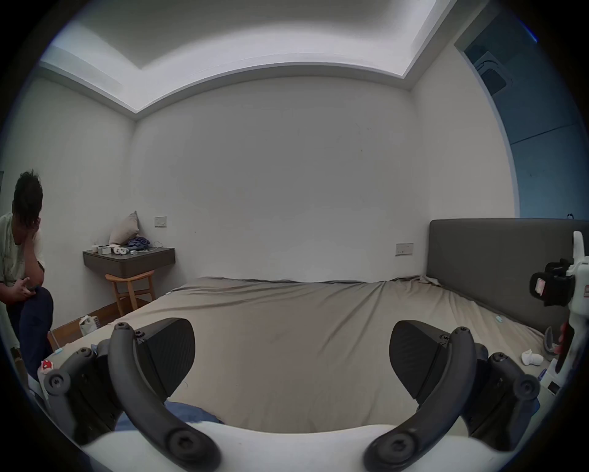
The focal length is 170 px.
Compare the depth of point x=379, y=321 and point x=336, y=198. Which is farther?
Point x=336, y=198.
Compare the depth of point x=300, y=298 and point x=193, y=171. Which is farther?
Point x=193, y=171.
Compare the depth of point x=410, y=316 and point x=152, y=215. Which is farther?
Point x=152, y=215.
Tell me the distance from the camera to point x=192, y=189.
Approximately 1.32 m.
